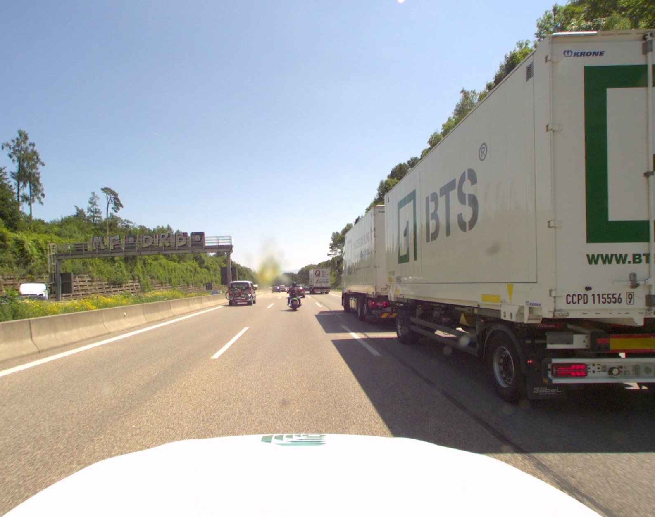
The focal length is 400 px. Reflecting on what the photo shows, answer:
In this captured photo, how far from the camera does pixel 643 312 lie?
12.5ft

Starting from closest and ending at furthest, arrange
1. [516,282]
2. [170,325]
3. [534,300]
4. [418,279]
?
[534,300] → [516,282] → [418,279] → [170,325]

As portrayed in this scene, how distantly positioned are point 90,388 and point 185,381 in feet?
4.60

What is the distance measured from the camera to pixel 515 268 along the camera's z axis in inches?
195

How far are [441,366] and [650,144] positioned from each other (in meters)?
4.61

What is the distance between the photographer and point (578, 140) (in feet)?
13.0

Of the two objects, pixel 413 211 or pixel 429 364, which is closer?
pixel 429 364

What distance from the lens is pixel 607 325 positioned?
437cm

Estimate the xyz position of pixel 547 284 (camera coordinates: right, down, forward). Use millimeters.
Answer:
(2224, 280, 4360)

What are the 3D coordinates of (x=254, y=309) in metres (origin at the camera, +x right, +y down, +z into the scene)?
(-4.46, 3.06, 23.39)

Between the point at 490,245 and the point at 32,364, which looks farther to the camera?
the point at 32,364

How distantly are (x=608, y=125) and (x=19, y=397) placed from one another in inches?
295

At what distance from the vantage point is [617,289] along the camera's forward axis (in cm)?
377

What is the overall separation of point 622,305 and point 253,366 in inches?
213

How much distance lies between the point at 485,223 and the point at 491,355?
5.82ft

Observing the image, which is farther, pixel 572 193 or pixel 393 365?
pixel 393 365

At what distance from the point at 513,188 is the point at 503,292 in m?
1.25

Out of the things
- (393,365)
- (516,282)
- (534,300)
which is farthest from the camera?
(393,365)

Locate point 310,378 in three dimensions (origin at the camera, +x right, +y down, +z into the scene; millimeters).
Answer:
(-304, 1908, 6334)

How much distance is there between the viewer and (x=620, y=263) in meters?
3.80

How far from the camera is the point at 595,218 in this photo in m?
3.74

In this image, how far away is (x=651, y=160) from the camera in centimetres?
386

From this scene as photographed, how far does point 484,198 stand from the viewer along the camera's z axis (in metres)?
5.72
